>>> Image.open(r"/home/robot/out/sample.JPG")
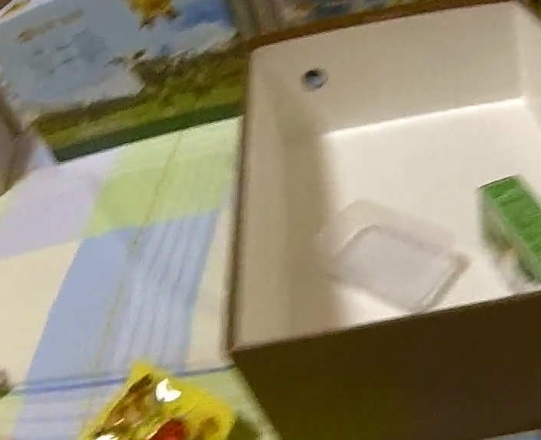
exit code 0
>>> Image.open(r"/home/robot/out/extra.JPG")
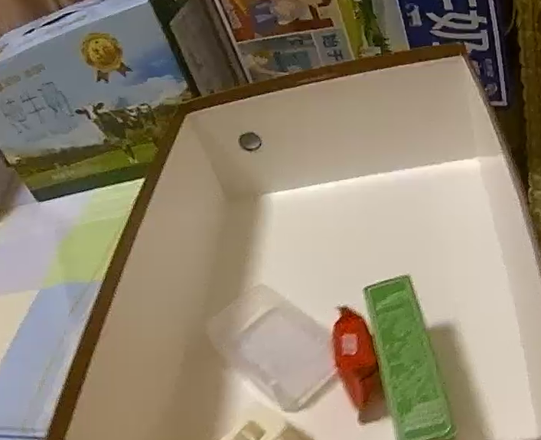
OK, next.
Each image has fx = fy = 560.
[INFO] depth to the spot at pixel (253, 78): 25 in.
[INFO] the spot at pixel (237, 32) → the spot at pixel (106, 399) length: 16 in.
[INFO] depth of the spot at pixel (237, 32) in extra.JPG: 23 in.
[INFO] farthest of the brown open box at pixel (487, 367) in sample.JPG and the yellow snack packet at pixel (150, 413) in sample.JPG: The yellow snack packet.
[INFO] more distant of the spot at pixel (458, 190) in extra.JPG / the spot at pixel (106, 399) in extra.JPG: The spot at pixel (458, 190) in extra.JPG.
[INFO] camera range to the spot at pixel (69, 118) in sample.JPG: 25 in.
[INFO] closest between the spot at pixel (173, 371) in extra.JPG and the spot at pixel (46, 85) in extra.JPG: The spot at pixel (173, 371) in extra.JPG.
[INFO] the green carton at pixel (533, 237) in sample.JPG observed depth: 12 in.
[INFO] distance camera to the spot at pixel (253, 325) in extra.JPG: 17 in.
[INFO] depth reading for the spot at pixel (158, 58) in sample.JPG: 23 in.
